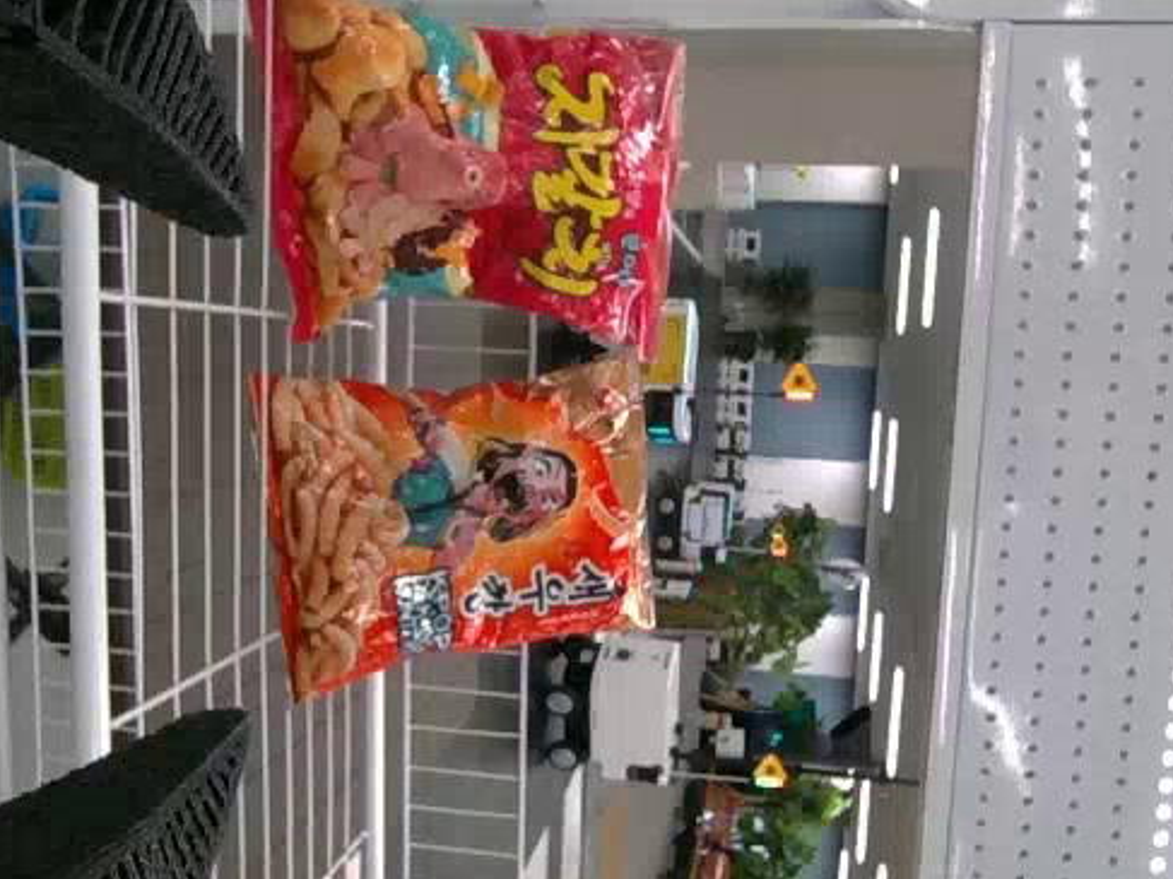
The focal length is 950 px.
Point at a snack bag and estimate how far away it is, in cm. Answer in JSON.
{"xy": [466, 521], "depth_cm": 49.2}
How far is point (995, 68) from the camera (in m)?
0.50
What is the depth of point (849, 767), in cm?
585.8
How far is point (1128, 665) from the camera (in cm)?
53.1
